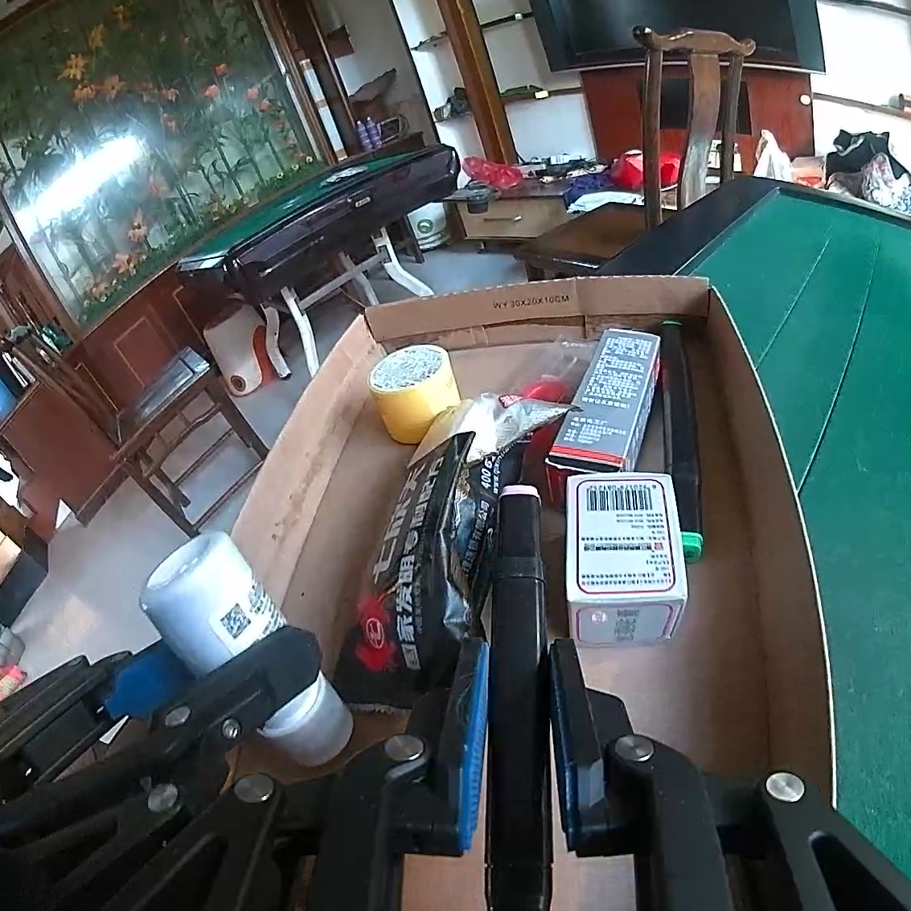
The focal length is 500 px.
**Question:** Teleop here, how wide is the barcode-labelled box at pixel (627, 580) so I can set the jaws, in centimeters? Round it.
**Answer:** Approx. 3cm

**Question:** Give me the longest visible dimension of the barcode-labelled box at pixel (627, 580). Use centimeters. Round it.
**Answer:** Approx. 6cm

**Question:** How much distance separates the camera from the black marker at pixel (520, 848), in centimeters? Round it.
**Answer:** Approx. 9cm

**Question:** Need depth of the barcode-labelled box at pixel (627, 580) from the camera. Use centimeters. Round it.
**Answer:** Approx. 14cm

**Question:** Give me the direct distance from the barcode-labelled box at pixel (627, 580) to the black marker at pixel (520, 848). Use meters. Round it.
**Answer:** Approx. 0.08m

